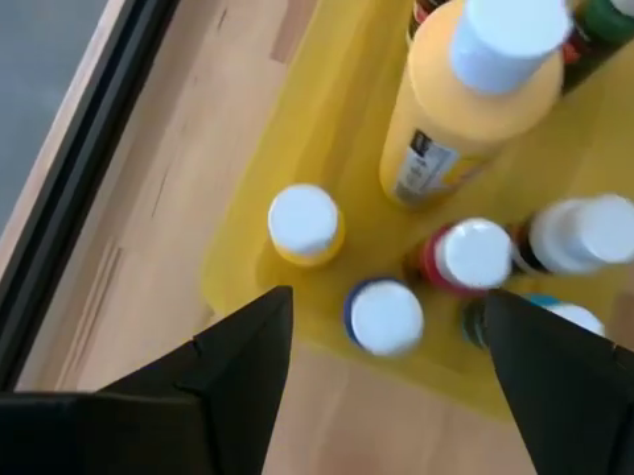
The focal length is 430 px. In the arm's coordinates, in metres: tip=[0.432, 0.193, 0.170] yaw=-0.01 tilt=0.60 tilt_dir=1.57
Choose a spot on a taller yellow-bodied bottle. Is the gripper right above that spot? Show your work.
Taller yellow-bodied bottle: pixel (464, 111)
Where the gripper would land: (383, 327)
Gap right in the image: about 0.023 m
Gap up in the image: about 0.061 m
Image right, in the arm's axes = (cos(yaw), sin(yaw)) = (cos(-0.01), sin(-0.01)) = (1.000, -0.010)
Image up, in the arm's axes = (-sin(yaw), cos(yaw)) = (0.010, 1.000)
Move = gap right * image right + gap up * image up = 0.023 * (1.000, -0.010) + 0.061 * (0.010, 1.000) = (0.024, 0.061) m
Target = tip + move = (0.432, 0.193) + (0.024, 0.061) = (0.456, 0.254) m
Length of the move = sqrt(0.024^2 + 0.061^2) = 0.066 m
Lined up (within 0.02 m)? 0.066 >= 0.02, so no
